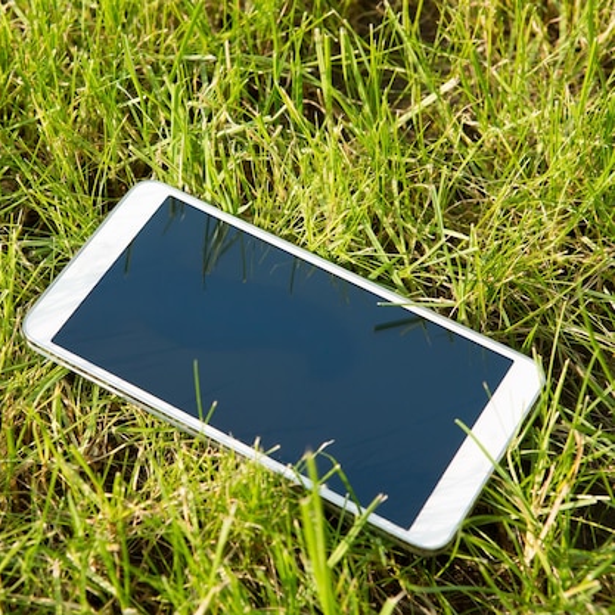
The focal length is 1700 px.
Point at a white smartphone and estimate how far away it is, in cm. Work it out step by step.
Location: (289, 359)
Opposite edges: (68, 266), (497, 456)
Span in the image = sqrt((497 - 68)^2 + (456 - 266)^2) = 469 px
Real span ≈ 14.2 cm
Distance = focal length * real span / span in the image = 1700 * 14.2 / 469 = 51.5 cm
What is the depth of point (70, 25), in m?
0.595
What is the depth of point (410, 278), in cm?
54.9
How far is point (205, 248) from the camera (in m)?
0.539
